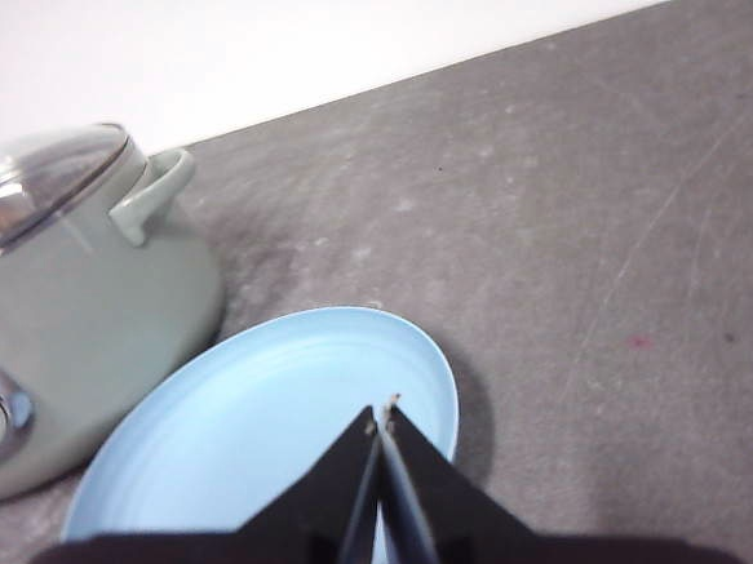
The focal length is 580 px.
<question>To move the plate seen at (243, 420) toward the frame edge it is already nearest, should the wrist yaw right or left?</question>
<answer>right</answer>
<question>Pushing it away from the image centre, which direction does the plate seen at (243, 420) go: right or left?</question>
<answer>left</answer>
